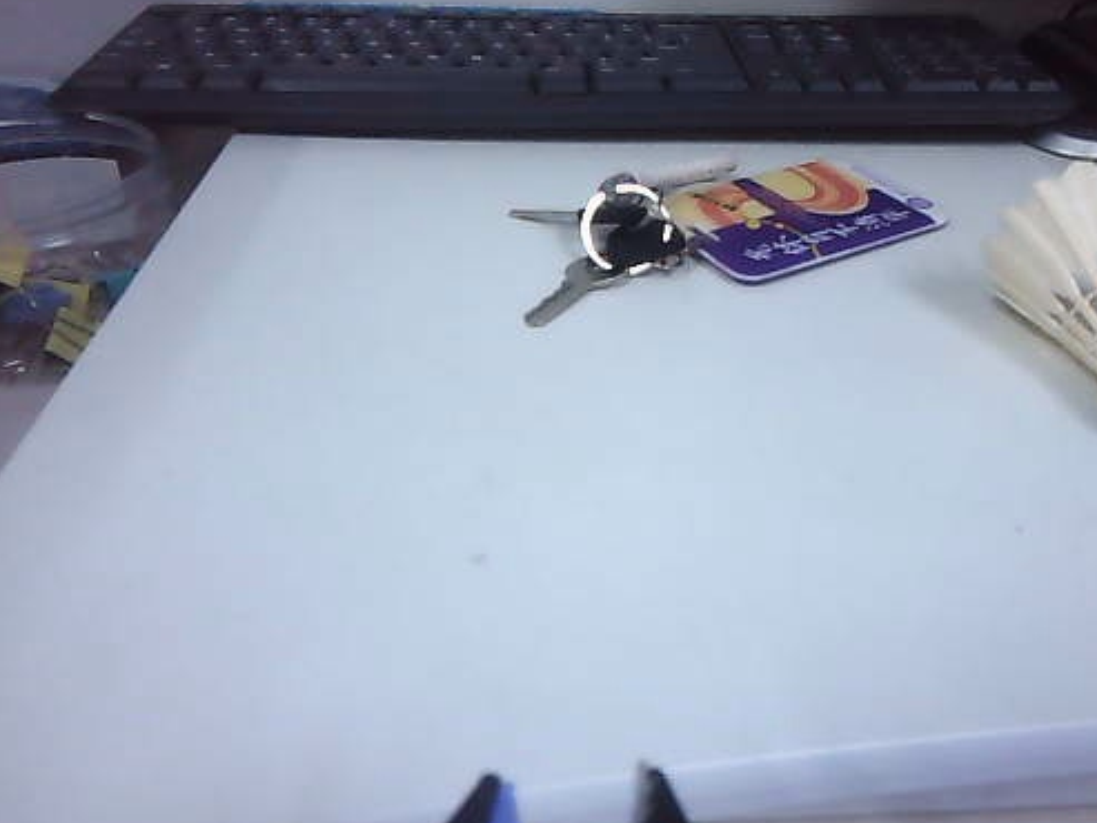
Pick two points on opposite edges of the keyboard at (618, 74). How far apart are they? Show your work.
Actual size ≈ 43.0 cm
Edge pixels: (83, 66), (1053, 82)
Size in the image = √((1053 − 83)² + (82 − 66)²) = 970 px
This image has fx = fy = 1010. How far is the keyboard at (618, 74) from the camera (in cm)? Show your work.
Depth = focal length × actual size ÷ size in the image = 1010 × 43.0 ÷ 970 = 44.8 cm
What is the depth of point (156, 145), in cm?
41.5
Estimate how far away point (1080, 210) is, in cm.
31.1
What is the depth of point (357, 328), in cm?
32.1
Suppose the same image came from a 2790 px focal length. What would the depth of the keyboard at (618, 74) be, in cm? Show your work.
Depth = focal length × actual size ÷ size in the image = 2790 × 43.0 ÷ 970 = 123.7 cm
